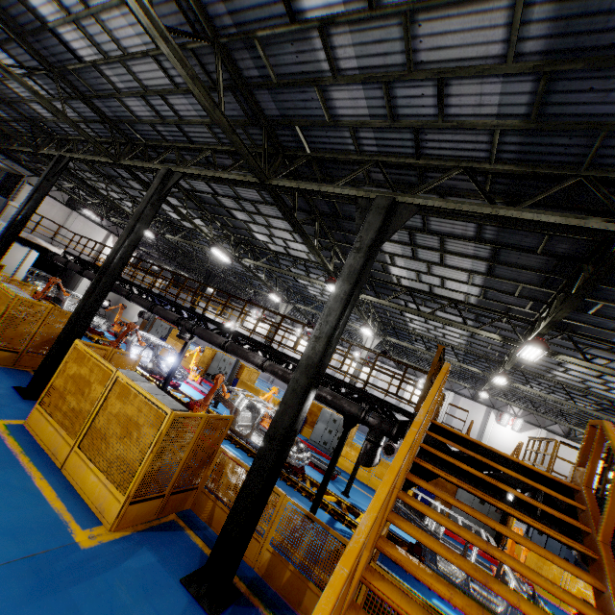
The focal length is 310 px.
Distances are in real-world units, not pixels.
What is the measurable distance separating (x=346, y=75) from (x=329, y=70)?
35cm

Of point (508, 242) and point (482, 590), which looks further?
point (482, 590)

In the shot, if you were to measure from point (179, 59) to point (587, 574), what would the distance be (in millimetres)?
9338

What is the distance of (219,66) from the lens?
628 cm

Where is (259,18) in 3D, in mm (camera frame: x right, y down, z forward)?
(-833, -5058, 5387)

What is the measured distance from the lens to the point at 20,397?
335 inches

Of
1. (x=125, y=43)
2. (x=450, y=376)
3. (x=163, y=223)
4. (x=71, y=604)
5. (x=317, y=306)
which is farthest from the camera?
(x=450, y=376)

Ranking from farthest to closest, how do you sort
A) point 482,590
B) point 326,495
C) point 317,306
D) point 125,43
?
point 317,306, point 326,495, point 482,590, point 125,43

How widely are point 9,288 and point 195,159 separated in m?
7.43

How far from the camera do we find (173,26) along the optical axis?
6336 mm

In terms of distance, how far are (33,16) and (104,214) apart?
67.1ft

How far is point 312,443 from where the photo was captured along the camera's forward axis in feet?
61.3

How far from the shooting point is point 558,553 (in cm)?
1780

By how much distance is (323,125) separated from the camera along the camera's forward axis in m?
6.95

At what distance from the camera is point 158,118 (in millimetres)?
9898

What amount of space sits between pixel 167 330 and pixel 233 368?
12.8 meters

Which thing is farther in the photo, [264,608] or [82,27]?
[82,27]

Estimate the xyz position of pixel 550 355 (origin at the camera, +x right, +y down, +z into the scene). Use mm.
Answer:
(8569, 1680, 10859)

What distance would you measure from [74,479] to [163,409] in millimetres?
2458

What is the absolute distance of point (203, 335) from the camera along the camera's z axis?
12.7m

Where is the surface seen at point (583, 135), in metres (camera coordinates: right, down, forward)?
(4.36, -2.70, 4.85)

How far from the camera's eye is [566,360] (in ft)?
34.8

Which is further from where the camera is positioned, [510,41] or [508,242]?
[508,242]
